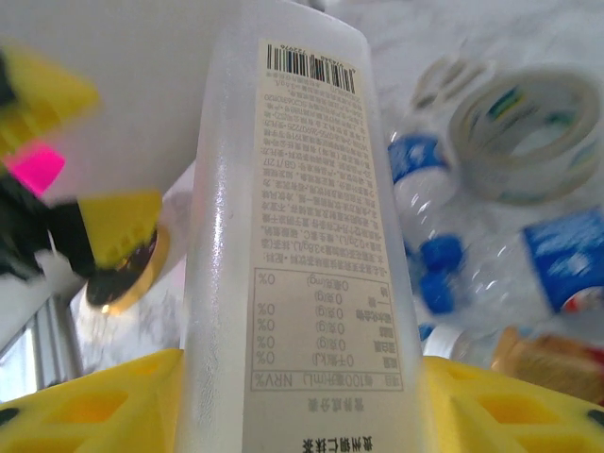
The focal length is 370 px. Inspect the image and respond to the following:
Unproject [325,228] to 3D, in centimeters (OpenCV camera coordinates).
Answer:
(0.5, 0.0, 8.3)

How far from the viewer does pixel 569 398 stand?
0.068 meters

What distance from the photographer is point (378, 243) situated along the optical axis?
88 millimetres

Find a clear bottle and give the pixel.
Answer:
(302, 236)

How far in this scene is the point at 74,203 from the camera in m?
0.269

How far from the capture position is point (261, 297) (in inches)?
2.87

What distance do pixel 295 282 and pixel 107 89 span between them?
64.4 cm

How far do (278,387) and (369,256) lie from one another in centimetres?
3.5

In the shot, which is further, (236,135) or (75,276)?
(75,276)

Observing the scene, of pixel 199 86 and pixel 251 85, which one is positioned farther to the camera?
pixel 199 86

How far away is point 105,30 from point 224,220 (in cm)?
63.0

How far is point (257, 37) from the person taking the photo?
0.102 metres

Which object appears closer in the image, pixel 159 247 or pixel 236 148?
pixel 236 148

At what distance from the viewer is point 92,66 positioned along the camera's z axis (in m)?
0.565

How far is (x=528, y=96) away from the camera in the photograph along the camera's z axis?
0.302 meters

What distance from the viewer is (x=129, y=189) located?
0.664 m

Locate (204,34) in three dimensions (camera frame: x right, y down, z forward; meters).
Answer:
(-0.170, -0.341, 0.645)

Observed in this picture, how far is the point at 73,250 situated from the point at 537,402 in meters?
0.276
